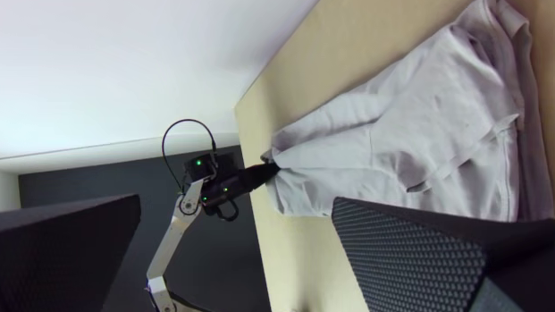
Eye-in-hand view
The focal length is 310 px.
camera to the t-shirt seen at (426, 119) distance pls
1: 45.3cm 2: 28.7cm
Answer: 2
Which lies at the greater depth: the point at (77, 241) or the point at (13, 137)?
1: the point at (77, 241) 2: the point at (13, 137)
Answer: 2
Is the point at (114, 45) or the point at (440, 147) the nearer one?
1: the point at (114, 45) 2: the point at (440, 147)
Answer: 2
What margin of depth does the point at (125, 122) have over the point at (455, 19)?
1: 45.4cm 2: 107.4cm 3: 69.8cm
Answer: 3
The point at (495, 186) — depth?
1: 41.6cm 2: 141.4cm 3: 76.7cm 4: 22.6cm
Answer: 4
